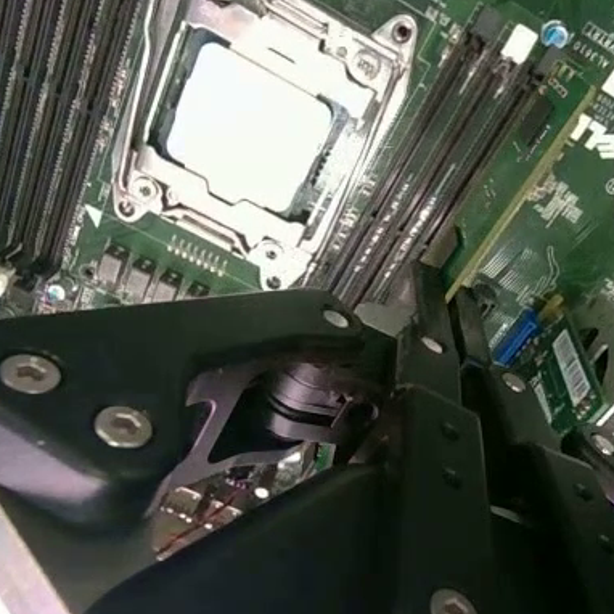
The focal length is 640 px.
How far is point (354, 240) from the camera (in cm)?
21.9
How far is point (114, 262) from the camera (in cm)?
22.4
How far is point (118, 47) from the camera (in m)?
0.191
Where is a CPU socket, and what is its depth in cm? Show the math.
Pixel: (264, 102)
Endpoints: (133, 86), (369, 162)
Span in the image = √((369 − 133)² + (162 − 86)²) = 248 px
True span ≈ 7.6 cm
Distance = focal length × true span ÷ span in the image = 640 × 7.6 ÷ 248 = 19.6 cm
